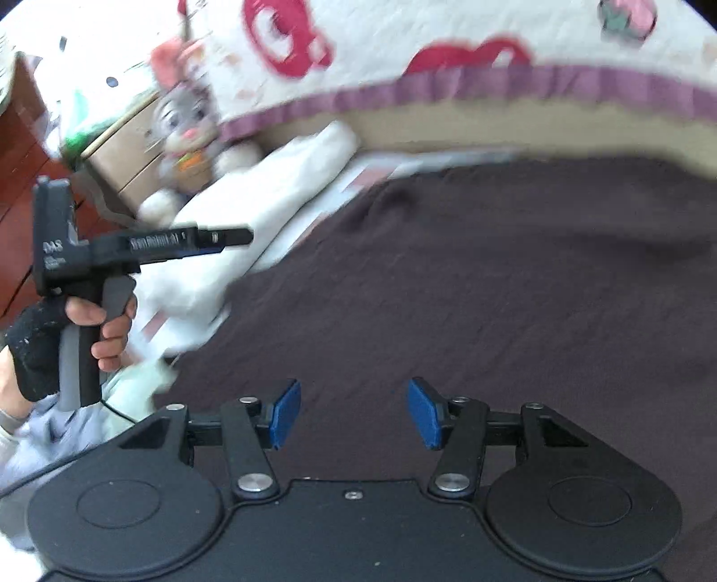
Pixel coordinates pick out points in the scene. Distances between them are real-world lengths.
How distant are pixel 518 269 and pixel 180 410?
27.0 centimetres

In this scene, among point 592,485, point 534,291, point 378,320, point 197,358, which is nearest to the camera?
point 592,485

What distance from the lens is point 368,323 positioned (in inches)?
11.81

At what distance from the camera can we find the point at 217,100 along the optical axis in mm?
581

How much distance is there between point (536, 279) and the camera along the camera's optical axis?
0.815ft

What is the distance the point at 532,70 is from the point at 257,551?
46.3 centimetres

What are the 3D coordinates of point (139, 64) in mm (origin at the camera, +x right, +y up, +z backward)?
(-703, 827, -712)

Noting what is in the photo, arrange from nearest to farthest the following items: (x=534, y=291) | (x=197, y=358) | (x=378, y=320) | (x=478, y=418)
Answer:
1. (x=478, y=418)
2. (x=534, y=291)
3. (x=378, y=320)
4. (x=197, y=358)

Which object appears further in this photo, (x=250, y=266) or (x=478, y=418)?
(x=250, y=266)

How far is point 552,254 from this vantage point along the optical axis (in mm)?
251

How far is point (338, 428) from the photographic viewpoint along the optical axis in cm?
24.7

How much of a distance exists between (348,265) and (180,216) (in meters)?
0.392

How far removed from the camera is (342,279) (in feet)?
1.139

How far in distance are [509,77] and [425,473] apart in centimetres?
43.5

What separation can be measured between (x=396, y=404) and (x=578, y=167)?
32.5 cm

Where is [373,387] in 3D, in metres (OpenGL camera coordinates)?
(0.018, -0.059, -0.257)

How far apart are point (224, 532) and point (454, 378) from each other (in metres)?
0.215

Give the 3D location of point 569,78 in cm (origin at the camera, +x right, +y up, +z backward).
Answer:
(25.5, 27.2, -25.3)

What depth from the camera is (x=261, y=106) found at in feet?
1.904

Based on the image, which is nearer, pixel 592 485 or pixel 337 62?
pixel 592 485

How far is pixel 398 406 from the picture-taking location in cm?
23.7

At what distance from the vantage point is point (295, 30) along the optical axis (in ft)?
1.334
